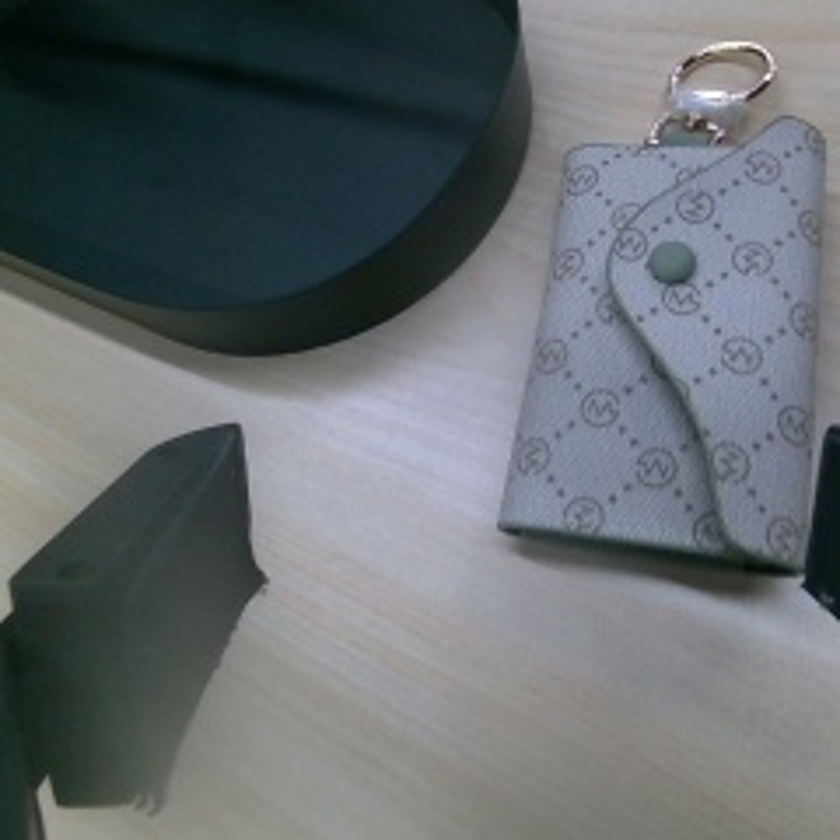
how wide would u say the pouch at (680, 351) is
6.1 cm.
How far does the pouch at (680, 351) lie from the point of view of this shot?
16.1 cm.
